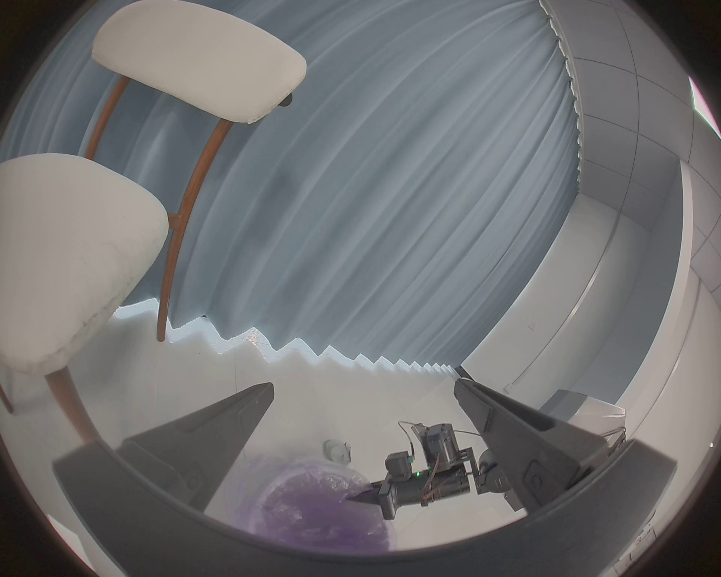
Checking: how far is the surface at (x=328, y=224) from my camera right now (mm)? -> roughly 610 mm
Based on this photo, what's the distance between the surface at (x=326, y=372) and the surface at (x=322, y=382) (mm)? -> roughly 73 mm
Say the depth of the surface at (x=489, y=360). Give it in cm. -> roughly 186.2 cm
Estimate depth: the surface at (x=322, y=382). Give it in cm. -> roughly 78.8 cm
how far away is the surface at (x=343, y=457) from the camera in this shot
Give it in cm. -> roughly 52.3 cm
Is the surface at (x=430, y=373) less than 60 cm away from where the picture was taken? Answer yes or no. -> no
